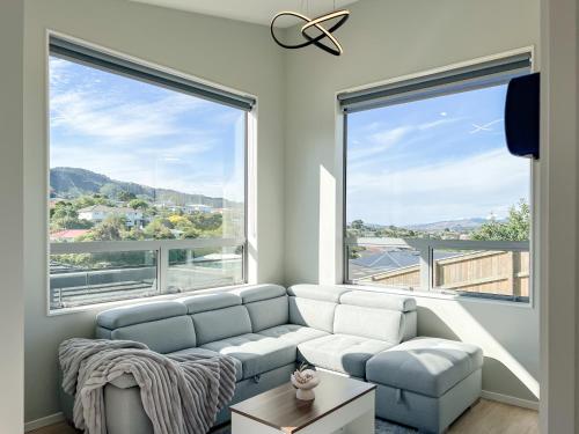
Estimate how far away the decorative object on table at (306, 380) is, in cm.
262.7
